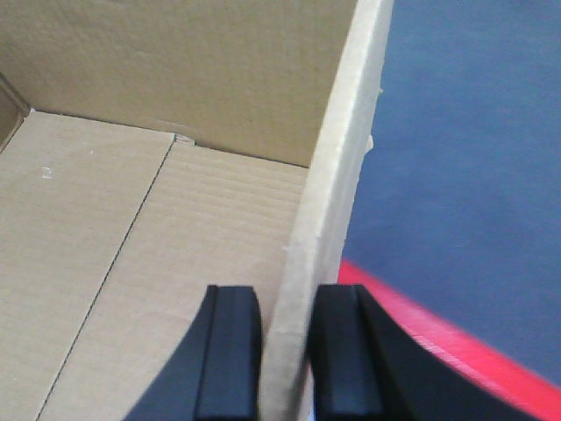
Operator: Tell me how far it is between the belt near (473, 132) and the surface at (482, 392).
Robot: Straight-line distance, the belt near (473, 132) to the surface at (482, 392): 56.5 cm.
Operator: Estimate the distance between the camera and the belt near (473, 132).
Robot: The distance between the lens and the belt near (473, 132) is 57.2 cm.
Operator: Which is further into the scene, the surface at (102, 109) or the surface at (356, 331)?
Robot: Between the surface at (102, 109) and the surface at (356, 331), the one lying at greater depth is the surface at (102, 109).
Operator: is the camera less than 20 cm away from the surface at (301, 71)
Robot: no
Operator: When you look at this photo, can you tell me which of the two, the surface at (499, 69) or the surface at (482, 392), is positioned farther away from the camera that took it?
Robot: When the surface at (499, 69) and the surface at (482, 392) are compared by camera distance, the farther is the surface at (499, 69).
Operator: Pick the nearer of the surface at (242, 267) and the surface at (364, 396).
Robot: Of the surface at (242, 267) and the surface at (364, 396), the lower depth value goes to the surface at (364, 396).
